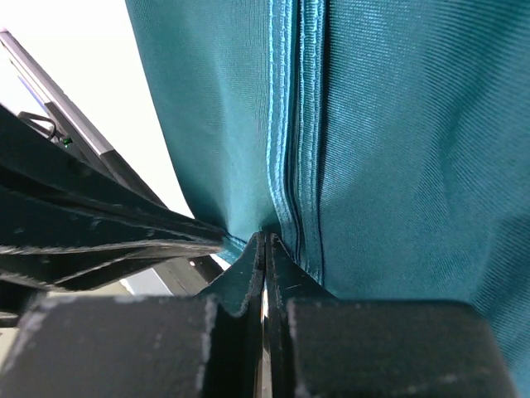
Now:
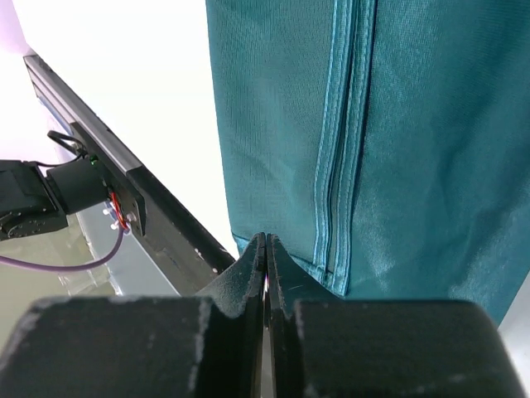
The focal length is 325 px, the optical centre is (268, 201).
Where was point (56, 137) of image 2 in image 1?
[27, 118]
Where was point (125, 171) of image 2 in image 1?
[99, 154]
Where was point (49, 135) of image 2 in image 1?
[20, 116]
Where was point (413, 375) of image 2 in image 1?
on the gripper
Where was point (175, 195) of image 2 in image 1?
[145, 181]
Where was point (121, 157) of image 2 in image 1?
[95, 138]
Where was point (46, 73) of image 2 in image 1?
[20, 52]
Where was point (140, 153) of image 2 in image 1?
[108, 136]
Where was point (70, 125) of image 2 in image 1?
[45, 105]
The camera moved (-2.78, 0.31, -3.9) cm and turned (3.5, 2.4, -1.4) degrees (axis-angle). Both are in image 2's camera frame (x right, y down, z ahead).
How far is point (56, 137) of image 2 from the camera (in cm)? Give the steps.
Same point in image 1: (27, 118)
Lens distortion: small
With the camera's turn undone = (27, 118) rotated by (-3.5, -2.4, 1.4) degrees = (11, 130)
Disparity in x = 11 − 56 = -45 px
Pixels from centre = 11 − 268 = -257 px
Depth = (focal length × move right − pixels from centre × move ahead) / disparity = (325 × (-2.78) − (-257) × (-3.9)) / (-45) = (-903.5 − 1002.3) / (-45) = -1905.8 / (-45) = 42.4 cm
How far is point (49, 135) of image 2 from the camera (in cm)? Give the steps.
Same point in image 1: (20, 116)
Lens distortion: small
With the camera's turn undone = (20, 116) rotated by (-3.5, -2.4, 1.4) degrees = (4, 128)
Disparity in x = 4 − 49 = -45 px
Pixels from centre = 4 − 268 = -264 px
Depth = (focal length × move right − pixels from centre × move ahead) / disparity = (325 × (-2.78) − (-264) × (-3.9)) / (-45) = (-903.5 − 1029.6) / (-45) = -1933.1 / (-45) = 43.0 cm
